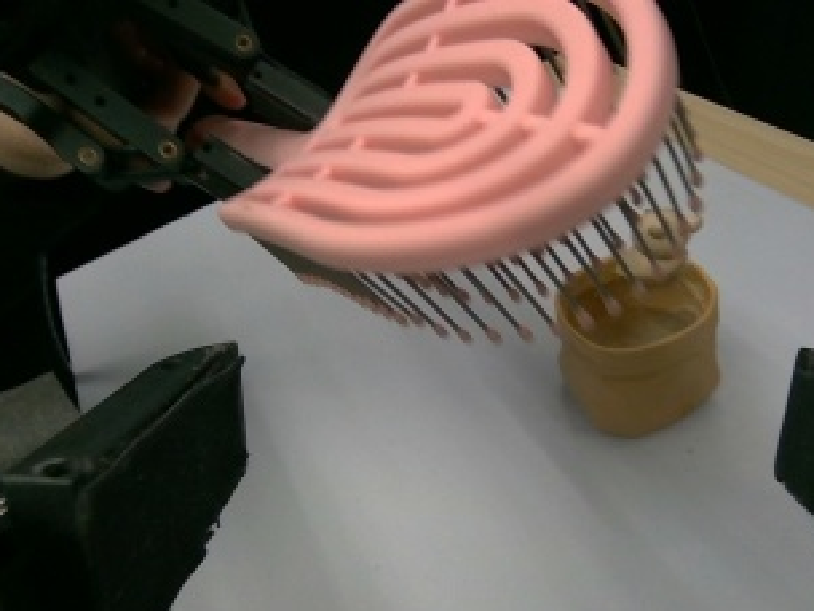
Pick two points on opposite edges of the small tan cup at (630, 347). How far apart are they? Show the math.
Real size: about 7.5 cm
Endpoints: (560, 347), (716, 347)
Size in pixels = 716 - 560 = 156 px
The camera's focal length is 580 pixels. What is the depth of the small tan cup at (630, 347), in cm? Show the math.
Depth = focal length * real size / size in pixels = 580 * 7.5 / 156 = 27.9 cm
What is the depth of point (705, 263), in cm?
39.0
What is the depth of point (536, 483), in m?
0.311
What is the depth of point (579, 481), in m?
0.306
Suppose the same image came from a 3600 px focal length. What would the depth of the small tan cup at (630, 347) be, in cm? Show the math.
Depth = focal length * real size / size in pixels = 3600 * 7.5 / 156 = 173.1 cm
